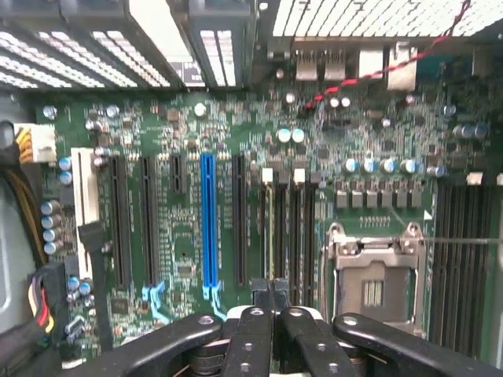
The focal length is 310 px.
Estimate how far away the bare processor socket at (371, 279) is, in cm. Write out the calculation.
True span ≈ 6.7 cm
Edges: (334, 280), (424, 278)
Span in the image = √((424 - 334)² + (280 - 278)²) = 90 px
Depth = focal length × true span / span in the image = 310 × 6.7 / 90 = 23.1 cm
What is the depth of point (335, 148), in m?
0.21
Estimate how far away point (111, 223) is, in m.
0.21
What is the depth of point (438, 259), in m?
0.22
